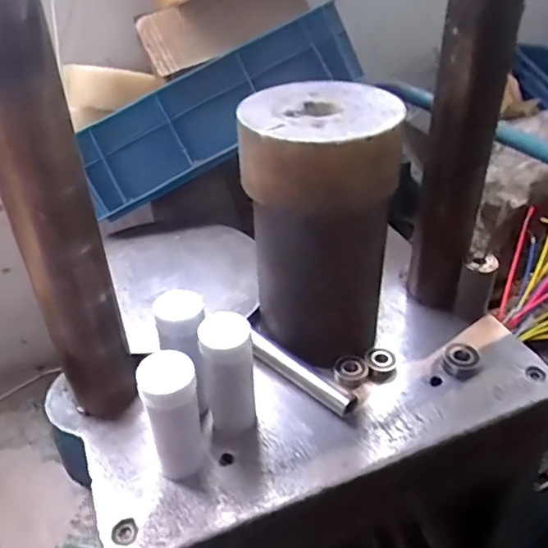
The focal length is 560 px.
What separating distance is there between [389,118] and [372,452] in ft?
0.967

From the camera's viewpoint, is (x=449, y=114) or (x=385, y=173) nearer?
(x=385, y=173)

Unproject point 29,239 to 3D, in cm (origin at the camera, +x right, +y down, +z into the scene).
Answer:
(-19.1, -2.7, 44.1)

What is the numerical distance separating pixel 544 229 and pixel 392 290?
25.0 cm

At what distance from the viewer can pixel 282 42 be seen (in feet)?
2.522

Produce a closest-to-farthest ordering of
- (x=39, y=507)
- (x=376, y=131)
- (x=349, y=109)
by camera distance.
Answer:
(x=376, y=131), (x=349, y=109), (x=39, y=507)

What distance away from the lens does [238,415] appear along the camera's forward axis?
506mm

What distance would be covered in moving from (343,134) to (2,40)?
0.248m

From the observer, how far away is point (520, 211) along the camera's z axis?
82.6 cm

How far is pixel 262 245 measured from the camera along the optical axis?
563 mm

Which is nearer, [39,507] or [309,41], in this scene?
[309,41]

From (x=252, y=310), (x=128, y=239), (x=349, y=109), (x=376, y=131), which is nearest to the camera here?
(x=376, y=131)

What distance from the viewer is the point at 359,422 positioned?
0.540 m

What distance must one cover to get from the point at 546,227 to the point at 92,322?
604mm

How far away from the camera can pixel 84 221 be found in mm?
449

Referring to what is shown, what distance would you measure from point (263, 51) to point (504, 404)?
1.760ft

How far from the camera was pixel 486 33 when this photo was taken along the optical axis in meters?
0.497

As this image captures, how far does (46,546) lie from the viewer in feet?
2.961

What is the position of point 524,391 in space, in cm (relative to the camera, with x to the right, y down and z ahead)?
(24.8, 11.6, 55.6)

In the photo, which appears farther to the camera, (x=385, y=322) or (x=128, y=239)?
(x=128, y=239)

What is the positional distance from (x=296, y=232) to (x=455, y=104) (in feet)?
0.655

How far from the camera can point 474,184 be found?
0.585m

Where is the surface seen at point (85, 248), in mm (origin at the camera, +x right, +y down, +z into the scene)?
(-156, -21, 466)
